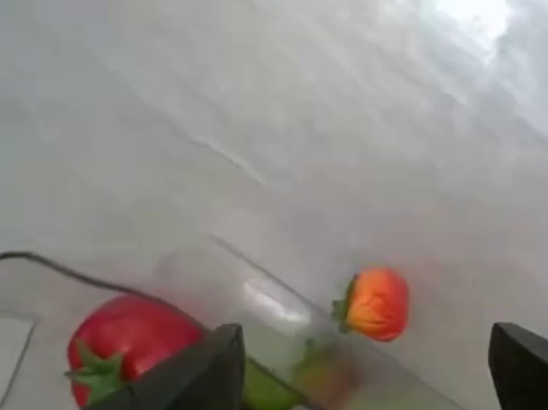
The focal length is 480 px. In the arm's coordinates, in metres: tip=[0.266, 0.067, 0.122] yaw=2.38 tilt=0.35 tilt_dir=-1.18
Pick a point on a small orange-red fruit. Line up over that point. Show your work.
Small orange-red fruit: pixel (373, 304)
Spot straight below the gripper: (432, 249)
Offset right in the picture ~ -0.022 m
Offset up in the picture ~ -0.021 m
Picture right, in the arm's axes = (cos(yaw), sin(yaw)) = (cos(2.38), sin(2.38)) = (-0.724, 0.690)
Picture up, in the arm's axes = (-sin(yaw), cos(yaw)) = (-0.690, -0.724)
Move = offset right * picture right + offset up * picture up = -0.022 * (-0.724, 0.690) + (-0.021) * (-0.690, -0.724) = (0.030, 0.000) m
Target = tip + move = (0.266, 0.067) + (0.030, 0.000) = (0.296, 0.067) m
Distance to move = sqrt(0.030**2 + 0.000**2) = 0.030 m
Lined up before moving (within 0.02 m)? 0.030 >= 0.02, so no
